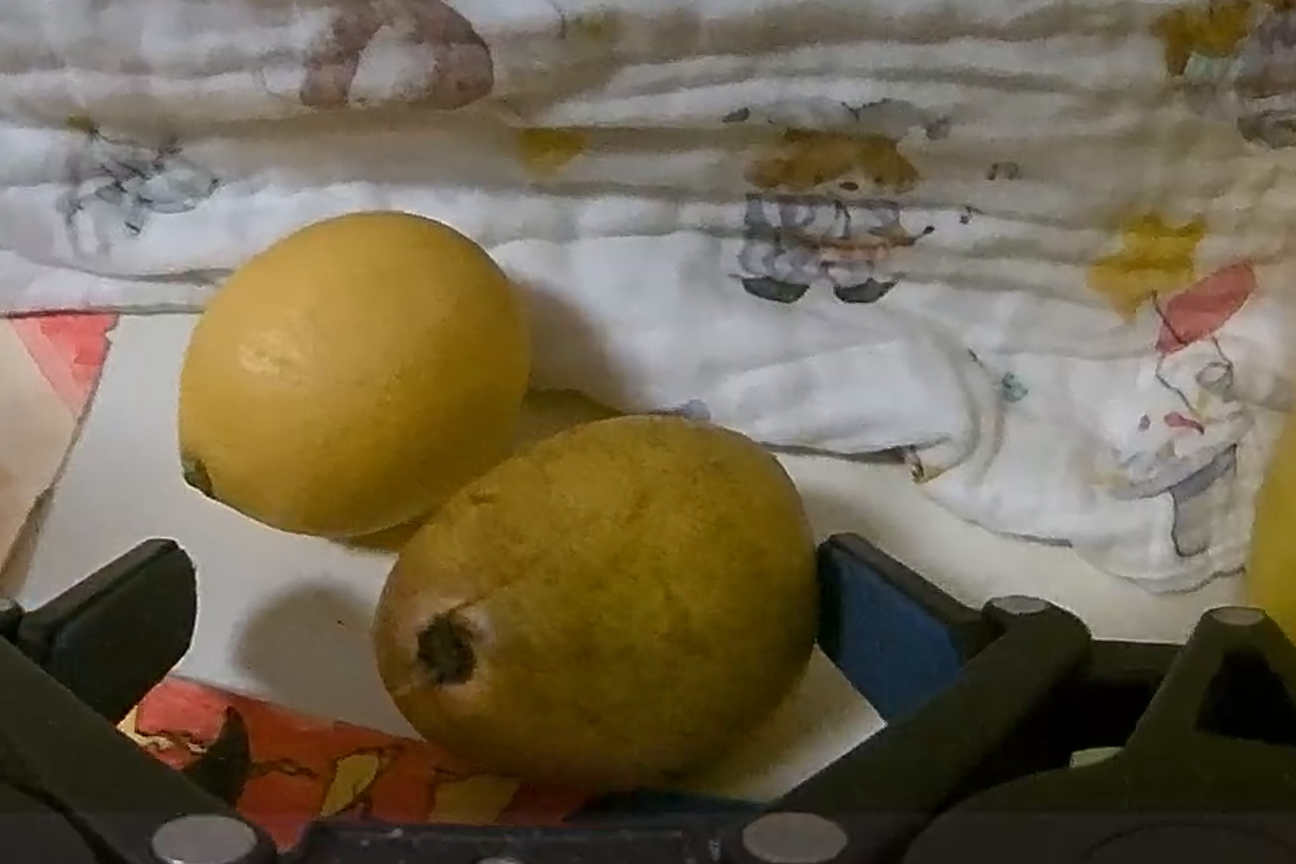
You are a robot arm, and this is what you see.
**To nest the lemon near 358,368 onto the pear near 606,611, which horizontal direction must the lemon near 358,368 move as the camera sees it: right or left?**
right

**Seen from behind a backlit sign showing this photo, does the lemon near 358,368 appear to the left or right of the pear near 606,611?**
right

